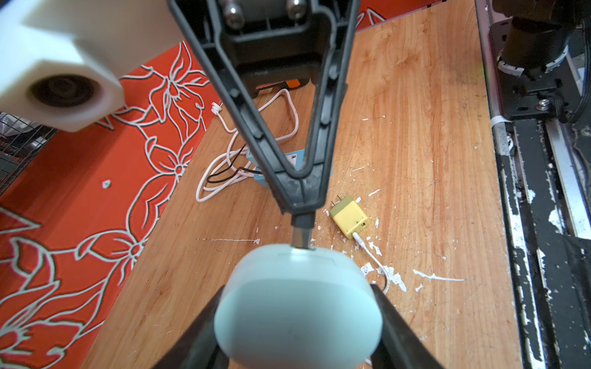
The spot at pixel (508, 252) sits 0.223 m from the camera.
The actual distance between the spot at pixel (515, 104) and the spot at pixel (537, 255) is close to 0.190 m.
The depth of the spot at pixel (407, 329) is 0.069 m.
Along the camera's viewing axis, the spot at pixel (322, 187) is 0.077 m out.
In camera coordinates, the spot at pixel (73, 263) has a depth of 0.459 m.
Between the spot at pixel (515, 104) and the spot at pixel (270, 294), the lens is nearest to the spot at pixel (270, 294).
